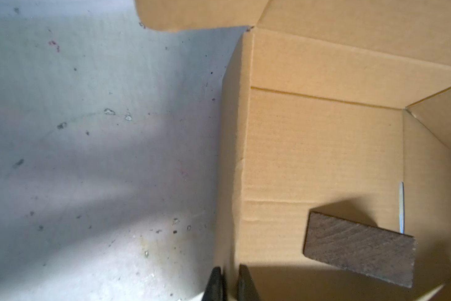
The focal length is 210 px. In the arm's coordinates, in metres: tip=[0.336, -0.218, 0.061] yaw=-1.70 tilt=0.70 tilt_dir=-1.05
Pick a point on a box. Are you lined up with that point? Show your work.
Box: pixel (361, 101)
Where the gripper would land if it went straight down: (183, 234)
Gap right in the picture ~ 0.137 m
Gap up in the picture ~ 0.085 m
Picture right, in the arm's axes = (cos(yaw), sin(yaw)) = (cos(-1.70), sin(-1.70)) = (-0.129, -0.992)
Picture up, in the arm's axes = (-sin(yaw), cos(yaw)) = (0.992, -0.129)
Move = gap right * picture right + gap up * picture up = 0.137 * (-0.129, -0.992) + 0.085 * (0.992, -0.129) = (0.067, -0.147) m
New position = tip + move = (0.336, -0.218) + (0.067, -0.147) = (0.403, -0.365) m
Distance to move = sqrt(0.067**2 + (-0.147)**2) = 0.162 m
Lined up (within 0.02 m)? 0.162 >= 0.02, so no
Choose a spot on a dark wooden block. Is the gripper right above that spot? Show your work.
Dark wooden block: pixel (371, 251)
Where the gripper would land if it went straight down: (183, 234)
Gap right in the picture ~ 0.119 m
Gap up in the picture ~ -0.019 m
Picture right, in the arm's axes = (cos(yaw), sin(yaw)) = (cos(-1.70), sin(-1.70)) = (-0.129, -0.992)
Picture up, in the arm's axes = (-sin(yaw), cos(yaw)) = (0.992, -0.129)
Move = gap right * picture right + gap up * picture up = 0.119 * (-0.129, -0.992) + (-0.019) * (0.992, -0.129) = (-0.034, -0.116) m
New position = tip + move = (0.336, -0.218) + (-0.034, -0.116) = (0.302, -0.334) m
Distance to move = sqrt((-0.034)**2 + (-0.116)**2) = 0.121 m
Lined up (within 0.02 m)? 0.121 >= 0.02, so no
